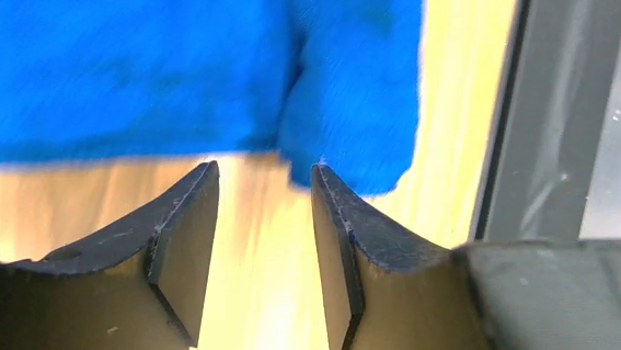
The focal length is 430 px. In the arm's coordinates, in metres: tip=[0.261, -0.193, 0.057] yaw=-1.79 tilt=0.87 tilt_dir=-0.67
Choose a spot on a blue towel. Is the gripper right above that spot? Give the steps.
Blue towel: pixel (138, 6)
Where the gripper would land: (221, 149)
Offset right in the picture ≈ -0.033 m
Offset up in the picture ≈ 0.059 m
Picture right, in the arm's axes = (cos(yaw), sin(yaw)) = (cos(-1.79), sin(-1.79)) = (-0.217, -0.976)
Picture up, in the arm's axes = (-sin(yaw), cos(yaw)) = (0.976, -0.217)
Move = offset right × picture right + offset up × picture up = -0.033 × (-0.217, -0.976) + 0.059 × (0.976, -0.217) = (0.065, 0.019) m
Goal = tip + move = (0.261, -0.193) + (0.065, 0.019) = (0.326, -0.174) m
Distance to move = √(0.065² + 0.019²) = 0.068 m
Lined up (within 0.02 m)? 0.068 ≥ 0.02, so no
